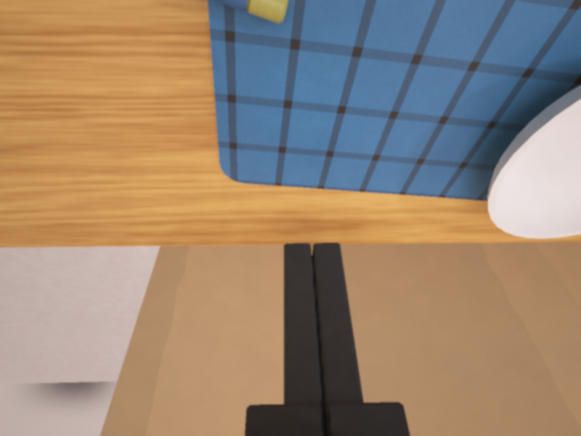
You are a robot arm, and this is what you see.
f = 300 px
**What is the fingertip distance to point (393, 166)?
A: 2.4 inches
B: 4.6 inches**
A: 2.4 inches

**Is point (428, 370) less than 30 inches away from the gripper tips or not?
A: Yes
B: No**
A: Yes

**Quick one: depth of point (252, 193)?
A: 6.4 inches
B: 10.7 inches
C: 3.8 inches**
A: 6.4 inches

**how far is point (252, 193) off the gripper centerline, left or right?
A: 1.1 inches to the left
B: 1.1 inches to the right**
A: 1.1 inches to the left

